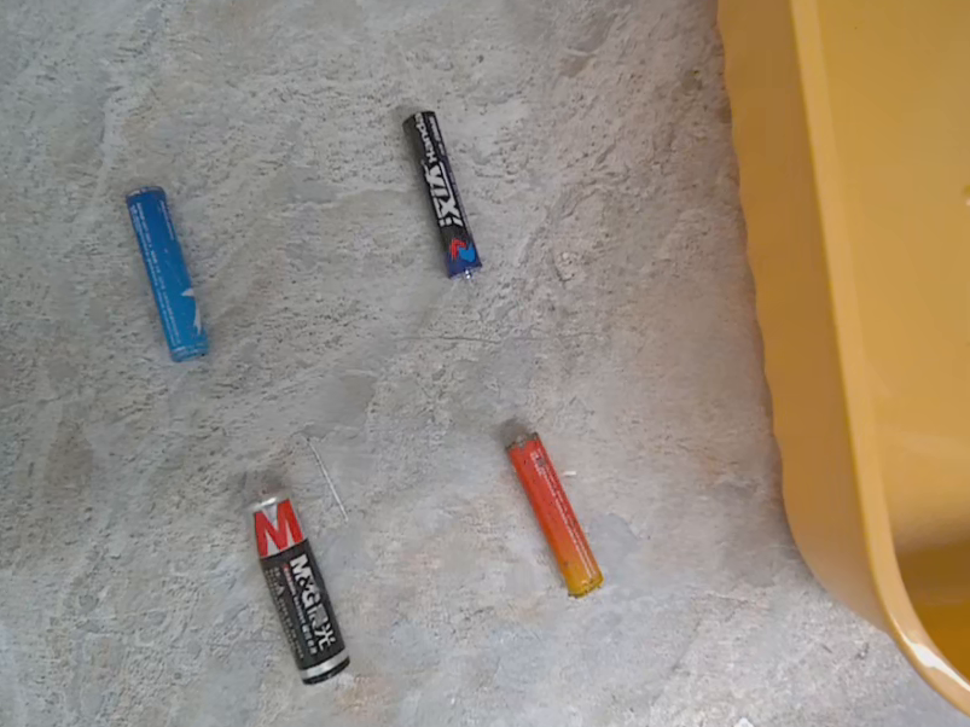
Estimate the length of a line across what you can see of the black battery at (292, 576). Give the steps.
Physical span ~ 4.5 cm
Opposite edges: (264, 498), (329, 677)
Apparent span = sqrt((329 - 264)**2 + (677 - 498)**2) = 190 px
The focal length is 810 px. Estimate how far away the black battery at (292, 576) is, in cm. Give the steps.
Distance from the camera = focal length * physical span / apparent span = 810 * 4.5 / 190 = 19.2 cm
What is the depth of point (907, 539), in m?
0.232
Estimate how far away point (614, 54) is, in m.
0.229
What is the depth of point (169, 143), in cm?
21.6
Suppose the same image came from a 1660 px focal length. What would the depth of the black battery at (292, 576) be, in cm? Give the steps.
Distance from the camera = focal length * physical span / apparent span = 1660 * 4.5 / 190 = 39.3 cm
